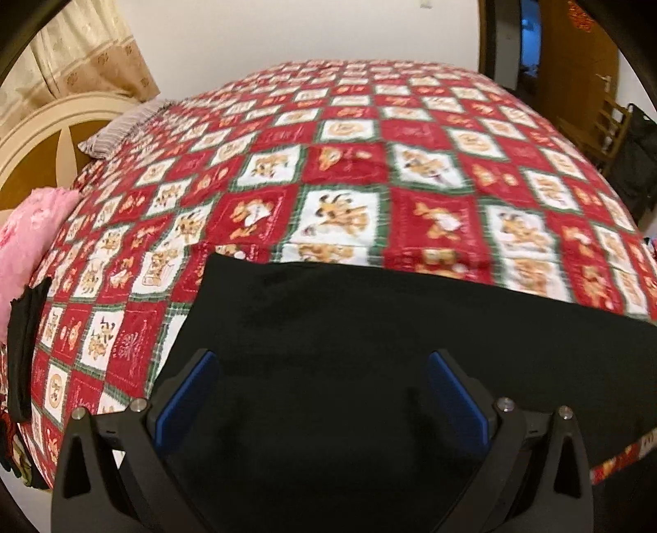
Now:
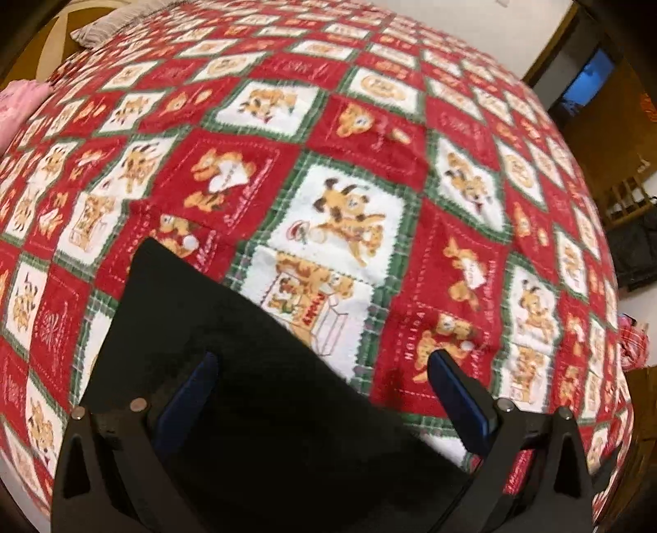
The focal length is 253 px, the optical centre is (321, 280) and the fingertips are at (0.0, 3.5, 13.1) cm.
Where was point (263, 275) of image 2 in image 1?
[291, 260]
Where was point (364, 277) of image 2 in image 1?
[360, 243]
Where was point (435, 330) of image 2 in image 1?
[425, 262]
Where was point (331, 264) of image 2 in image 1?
[334, 242]
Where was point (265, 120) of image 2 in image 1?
[270, 176]
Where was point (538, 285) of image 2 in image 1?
[516, 213]
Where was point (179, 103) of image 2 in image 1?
[206, 182]
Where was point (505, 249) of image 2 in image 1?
[472, 197]
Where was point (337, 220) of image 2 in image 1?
[333, 217]
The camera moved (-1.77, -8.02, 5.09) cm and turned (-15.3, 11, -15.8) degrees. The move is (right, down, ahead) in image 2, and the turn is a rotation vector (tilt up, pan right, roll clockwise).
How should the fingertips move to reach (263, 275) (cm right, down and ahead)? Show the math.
In image 1: (291, 260)
Lens distortion: small
With the camera's turn undone = (291, 260) rotated by (15.3, -11, 15.8) degrees = (254, 171)
Disparity in y = 171 − 275 = -104 px
Pixels from centre = 171 − 280 = -109 px
Depth = (focal length × move down − pixels from centre × move ahead) / disparity = (253 × (-8.02) − (-109) × 5.09) / (-104) = (-2029.06 − (-554.81)) / (-104) = -1474.25 / (-104) = 14.2 cm
Right of the camera = (x − centre x) × depth / focal length = (263 − 321) × 14.2 / 253 = -3.3 cm
Down from the camera = (y − centre y) × depth / focal length = (275 − 280) × 14.2 / 253 = -0.3 cm
Offset = (right, down, depth) − fingertips = (-3.3, -0.3, 14.2) − (0.0, 3.5, 13.1) = (-3.3, -3.8, 1.1) cm
Is that point where the fingertips would close? no
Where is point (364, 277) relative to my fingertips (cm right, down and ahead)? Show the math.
In image 1: (360, 243)
Lens distortion: small
With the camera's turn undone = (360, 243) rotated by (15.3, -11, 15.8) degrees = (331, 178)
Disparity in y = 178 − 277 = -99 px
Pixels from centre = 178 − 280 = -102 px
Depth = (focal length × move down − pixels from centre × move ahead) / disparity = (253 × (-8.02) − (-102) × 5.09) / (-99) = (-2029.06 − (-519.18)) / (-99) = -1509.88 / (-99) = 15.3 cm
Right of the camera = (x − centre x) × depth / focal length = (364 − 321) × 15.3 / 253 = 2.6 cm
Down from the camera = (y − centre y) × depth / focal length = (277 − 280) × 15.3 / 253 = -0.2 cm
Offset = (right, down, depth) − fingertips = (2.6, -0.2, 15.3) − (0.0, 3.5, 13.1) = (2.6, -3.7, 2.2) cm
Is that point where the fingertips would close? no
